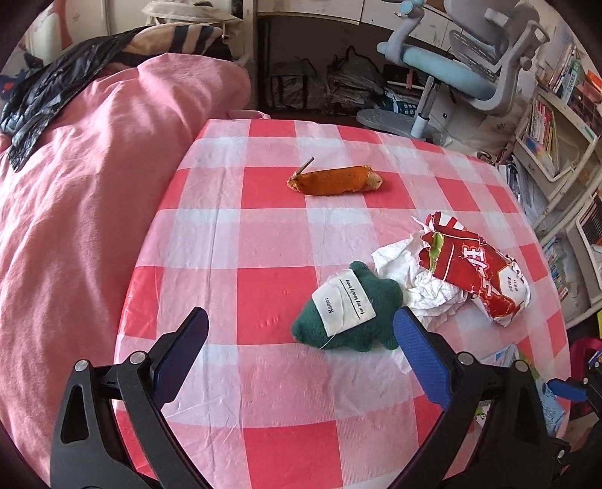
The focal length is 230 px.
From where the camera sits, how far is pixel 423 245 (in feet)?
0.488

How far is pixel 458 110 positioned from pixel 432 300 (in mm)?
995

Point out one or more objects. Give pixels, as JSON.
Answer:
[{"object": "pink quilt", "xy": [94, 188]}]

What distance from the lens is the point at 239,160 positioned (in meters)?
0.218

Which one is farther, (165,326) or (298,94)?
(298,94)

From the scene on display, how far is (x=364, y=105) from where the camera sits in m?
1.092

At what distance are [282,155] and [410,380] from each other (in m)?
0.230

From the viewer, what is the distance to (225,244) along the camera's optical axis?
167 millimetres

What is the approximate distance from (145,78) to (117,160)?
0.752 ft

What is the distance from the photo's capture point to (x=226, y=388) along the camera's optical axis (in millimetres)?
114

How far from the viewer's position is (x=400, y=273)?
14.7 centimetres

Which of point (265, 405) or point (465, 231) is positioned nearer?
point (265, 405)

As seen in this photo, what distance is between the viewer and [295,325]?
0.425ft

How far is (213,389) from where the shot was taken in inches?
4.42

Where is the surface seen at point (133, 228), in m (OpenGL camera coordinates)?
(-0.139, 0.014, -0.159)

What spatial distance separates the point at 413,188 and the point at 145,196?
0.270 m

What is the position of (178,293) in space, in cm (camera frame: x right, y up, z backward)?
(-8.3, -3.4, -14.2)

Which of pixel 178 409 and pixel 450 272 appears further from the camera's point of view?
pixel 450 272
